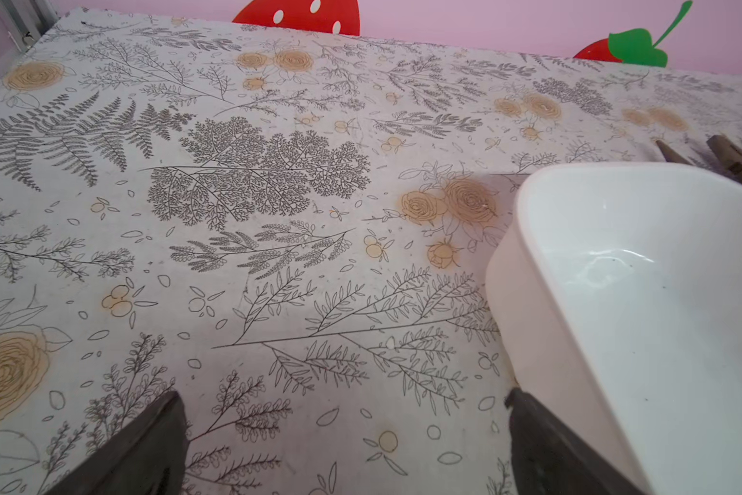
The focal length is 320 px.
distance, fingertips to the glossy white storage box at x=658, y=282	22.2 cm
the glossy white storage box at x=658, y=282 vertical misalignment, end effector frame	down: 3.8 cm
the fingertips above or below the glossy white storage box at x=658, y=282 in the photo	below
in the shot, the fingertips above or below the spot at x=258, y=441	above
